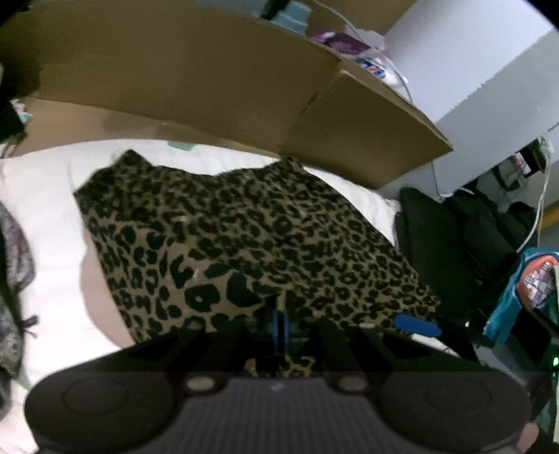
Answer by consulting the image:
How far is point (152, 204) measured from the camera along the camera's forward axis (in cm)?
27.7

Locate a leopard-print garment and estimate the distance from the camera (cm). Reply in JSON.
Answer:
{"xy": [252, 231], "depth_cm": 32.0}

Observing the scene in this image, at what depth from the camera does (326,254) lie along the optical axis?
0.352 metres

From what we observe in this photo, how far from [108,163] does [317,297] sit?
0.322 meters

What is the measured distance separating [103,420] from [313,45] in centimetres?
35.6

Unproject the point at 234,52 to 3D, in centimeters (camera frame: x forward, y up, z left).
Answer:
(26.1, 24.4, 5.2)

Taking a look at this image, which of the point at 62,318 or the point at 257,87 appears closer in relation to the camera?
the point at 62,318

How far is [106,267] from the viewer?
0.215 m

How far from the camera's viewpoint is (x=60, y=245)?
0.702ft

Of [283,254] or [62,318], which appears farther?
[283,254]

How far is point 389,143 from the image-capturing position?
1.133ft

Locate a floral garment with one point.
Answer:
[14,265]

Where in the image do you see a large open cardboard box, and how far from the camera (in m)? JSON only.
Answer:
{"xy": [210, 80], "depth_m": 0.302}

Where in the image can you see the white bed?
(45, 217)

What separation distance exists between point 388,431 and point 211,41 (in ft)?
1.232

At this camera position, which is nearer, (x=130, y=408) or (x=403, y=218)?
(x=130, y=408)

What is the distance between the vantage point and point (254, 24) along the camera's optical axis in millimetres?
223

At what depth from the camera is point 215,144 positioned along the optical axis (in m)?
0.379

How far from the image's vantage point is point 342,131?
351mm

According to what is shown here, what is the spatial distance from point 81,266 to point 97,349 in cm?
9.1

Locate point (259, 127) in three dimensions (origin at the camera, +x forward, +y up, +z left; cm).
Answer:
(37.2, 18.0, 2.6)

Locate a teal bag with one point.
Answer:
[524, 286]
